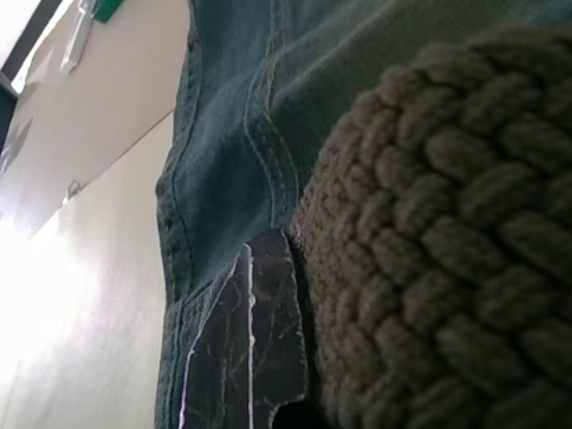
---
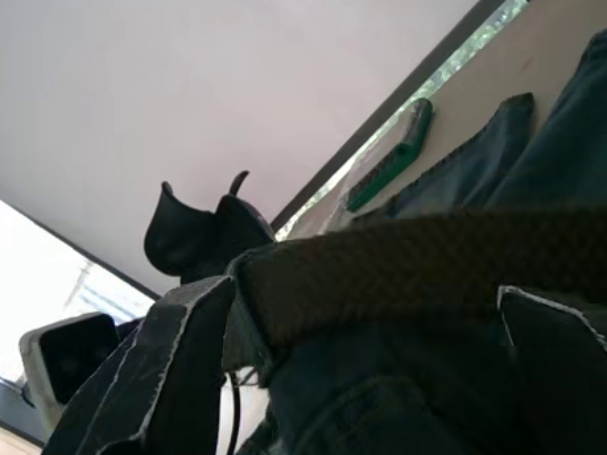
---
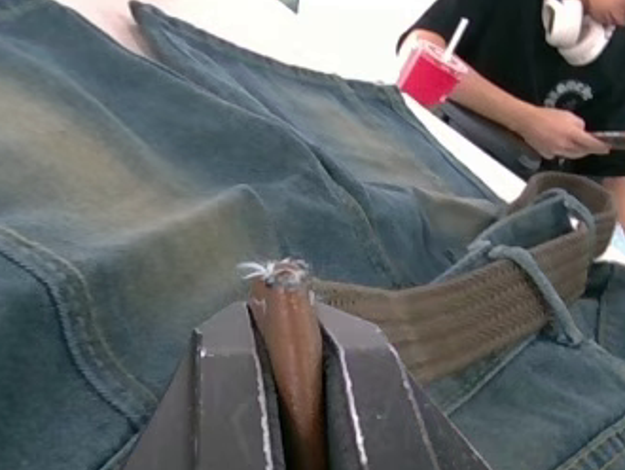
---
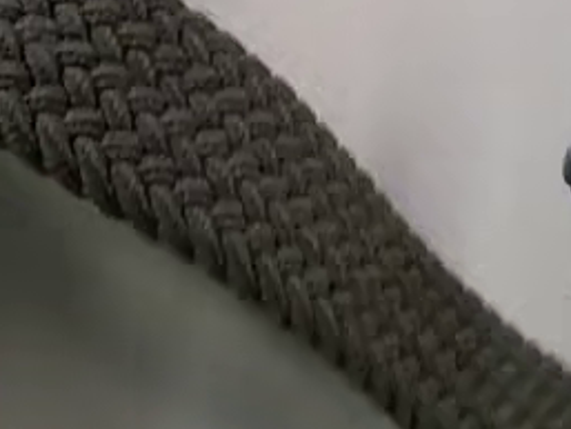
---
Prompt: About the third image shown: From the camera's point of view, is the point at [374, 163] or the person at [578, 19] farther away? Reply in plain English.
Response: Farther: the person at [578, 19]

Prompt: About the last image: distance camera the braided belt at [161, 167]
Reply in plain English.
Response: It's roughly 94 mm from the lens.

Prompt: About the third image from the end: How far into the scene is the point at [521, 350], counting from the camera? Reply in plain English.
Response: Roughly 99 mm.

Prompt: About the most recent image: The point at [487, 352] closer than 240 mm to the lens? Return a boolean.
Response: true

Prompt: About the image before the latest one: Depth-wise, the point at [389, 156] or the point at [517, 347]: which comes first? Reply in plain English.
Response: Pretty sure it's the point at [517, 347].

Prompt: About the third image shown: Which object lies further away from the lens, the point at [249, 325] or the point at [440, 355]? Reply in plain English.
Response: The point at [440, 355] is the farther one.

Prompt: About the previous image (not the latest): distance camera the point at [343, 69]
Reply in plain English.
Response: Close to 688 mm.

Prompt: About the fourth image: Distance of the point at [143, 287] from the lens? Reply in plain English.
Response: I'd estimate 106 mm.

